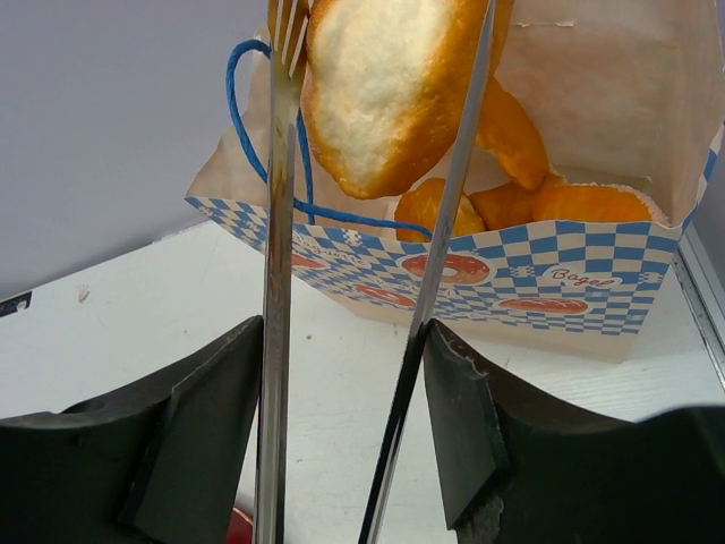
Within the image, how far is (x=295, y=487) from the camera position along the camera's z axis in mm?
494

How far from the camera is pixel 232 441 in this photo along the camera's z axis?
115 millimetres

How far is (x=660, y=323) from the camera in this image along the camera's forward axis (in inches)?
15.72

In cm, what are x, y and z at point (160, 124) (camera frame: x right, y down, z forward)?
(-23.7, -18.1, 51.4)

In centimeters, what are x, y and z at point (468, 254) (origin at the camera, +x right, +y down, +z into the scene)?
(5.1, -1.2, 21.5)

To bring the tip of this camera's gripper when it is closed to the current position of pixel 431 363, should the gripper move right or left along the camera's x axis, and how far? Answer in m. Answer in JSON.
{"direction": "right", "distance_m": 0.027}

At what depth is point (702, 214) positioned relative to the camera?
41.5cm

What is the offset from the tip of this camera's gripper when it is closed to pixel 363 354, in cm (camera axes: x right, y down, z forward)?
(0.7, 7.0, 36.3)

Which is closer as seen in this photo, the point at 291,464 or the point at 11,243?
the point at 291,464

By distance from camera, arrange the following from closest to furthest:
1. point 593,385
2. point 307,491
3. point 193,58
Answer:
1. point 593,385
2. point 193,58
3. point 307,491

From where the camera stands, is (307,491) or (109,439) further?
(307,491)

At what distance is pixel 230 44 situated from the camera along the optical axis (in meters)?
0.434

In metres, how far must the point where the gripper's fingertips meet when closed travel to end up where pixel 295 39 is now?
0.113

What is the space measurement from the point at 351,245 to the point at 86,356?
2.169 ft

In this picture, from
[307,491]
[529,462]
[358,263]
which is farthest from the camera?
[307,491]

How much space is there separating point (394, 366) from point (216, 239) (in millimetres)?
350

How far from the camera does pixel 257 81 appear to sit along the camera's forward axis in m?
0.317

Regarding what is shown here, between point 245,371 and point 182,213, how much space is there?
2.046 ft

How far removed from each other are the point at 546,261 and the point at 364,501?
35.2cm

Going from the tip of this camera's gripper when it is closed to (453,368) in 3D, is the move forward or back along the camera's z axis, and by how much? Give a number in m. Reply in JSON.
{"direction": "back", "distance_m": 0.046}

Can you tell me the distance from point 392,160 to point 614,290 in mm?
137

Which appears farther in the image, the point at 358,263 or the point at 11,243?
the point at 11,243

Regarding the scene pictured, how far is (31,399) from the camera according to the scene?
735 mm

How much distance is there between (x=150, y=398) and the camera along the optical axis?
81 mm

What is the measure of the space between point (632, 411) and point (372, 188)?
327 mm

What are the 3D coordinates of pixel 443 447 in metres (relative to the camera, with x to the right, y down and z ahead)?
(0.021, 0.044, 0.117)

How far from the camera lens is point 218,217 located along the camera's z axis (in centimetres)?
31.0
